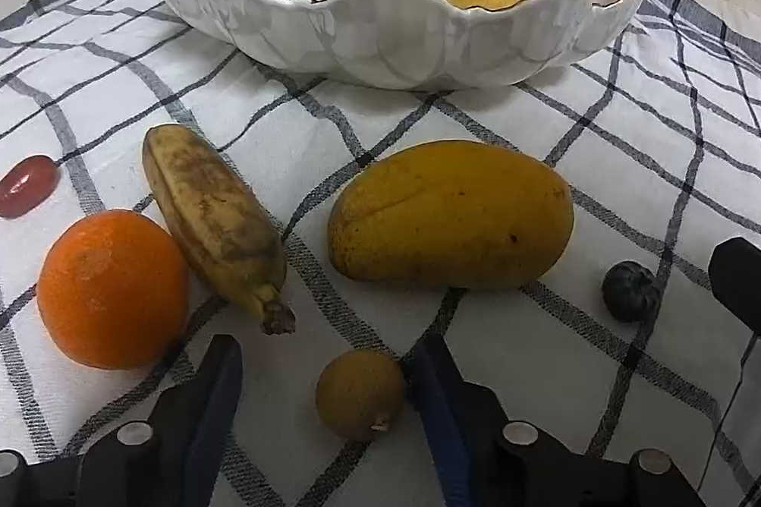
Set the gripper width for the small brown kiwi at column 359, row 395: how wide is it in centimetres? Just the number.
=> 2.1
Find the depth of the scalloped white bowl at column 291, row 1. I need it in centimetres. Just the number.
=> 14.8
Report the depth value at the speckled banana at column 227, row 240. I need it in centimetres. Just the number.
=> 12.7
